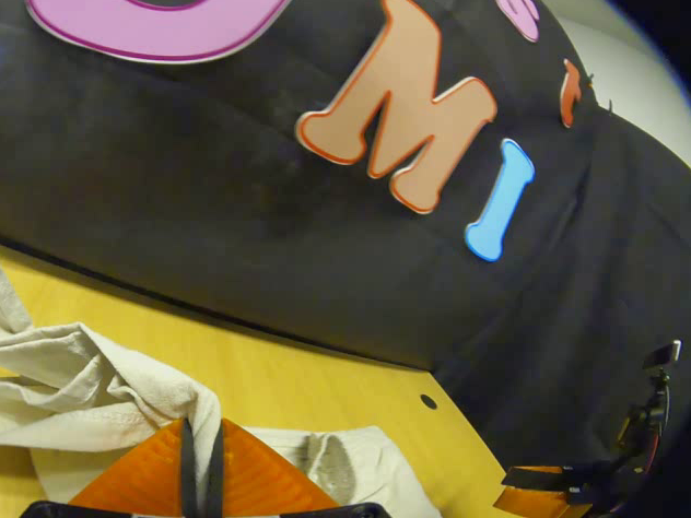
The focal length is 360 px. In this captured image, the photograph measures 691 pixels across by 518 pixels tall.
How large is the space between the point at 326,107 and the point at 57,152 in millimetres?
338

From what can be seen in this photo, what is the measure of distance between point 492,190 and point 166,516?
0.631 m

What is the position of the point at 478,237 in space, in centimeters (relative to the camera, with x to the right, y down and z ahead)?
(25.8, -4.5, 63.4)

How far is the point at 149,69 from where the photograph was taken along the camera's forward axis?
28.4 centimetres

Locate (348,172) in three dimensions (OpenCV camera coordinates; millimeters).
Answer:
(9, -132, 466)

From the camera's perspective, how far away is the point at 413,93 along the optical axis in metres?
0.421

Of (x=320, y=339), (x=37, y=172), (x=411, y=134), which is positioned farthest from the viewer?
(x=320, y=339)

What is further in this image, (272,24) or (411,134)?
(411,134)

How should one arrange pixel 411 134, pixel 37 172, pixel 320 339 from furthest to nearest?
pixel 320 339
pixel 411 134
pixel 37 172

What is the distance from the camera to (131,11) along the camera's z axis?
0.229m

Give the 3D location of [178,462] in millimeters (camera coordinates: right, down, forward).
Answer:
(-45, 74, 83)

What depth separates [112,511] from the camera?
0.152 ft

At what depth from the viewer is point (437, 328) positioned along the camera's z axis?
2.526 ft

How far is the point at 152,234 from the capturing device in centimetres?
42.5

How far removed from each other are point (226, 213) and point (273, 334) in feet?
0.962

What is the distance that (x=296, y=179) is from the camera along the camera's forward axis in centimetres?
45.1

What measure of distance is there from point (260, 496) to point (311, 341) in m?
0.613

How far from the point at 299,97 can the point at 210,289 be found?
13.80 inches

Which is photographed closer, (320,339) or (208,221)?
(208,221)

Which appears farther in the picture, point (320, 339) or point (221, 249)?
point (320, 339)

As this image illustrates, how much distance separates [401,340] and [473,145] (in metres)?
0.472

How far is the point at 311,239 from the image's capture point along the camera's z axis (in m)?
0.522

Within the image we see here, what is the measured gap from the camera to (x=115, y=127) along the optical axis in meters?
0.312
